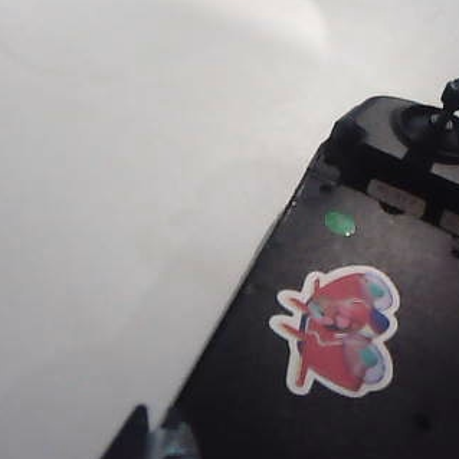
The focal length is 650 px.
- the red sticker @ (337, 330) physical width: 36 millimeters
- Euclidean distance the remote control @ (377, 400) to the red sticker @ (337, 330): 21 millimeters
